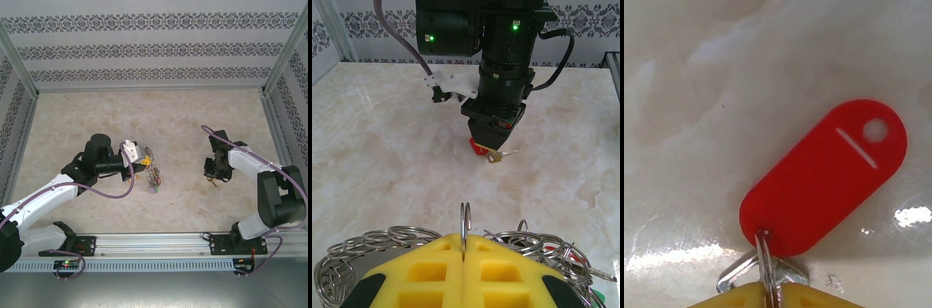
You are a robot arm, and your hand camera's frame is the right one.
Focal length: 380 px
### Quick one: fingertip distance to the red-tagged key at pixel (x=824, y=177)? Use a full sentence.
The Euclidean distance from the gripper fingertips to the red-tagged key at pixel (x=824, y=177) is 33 millimetres.

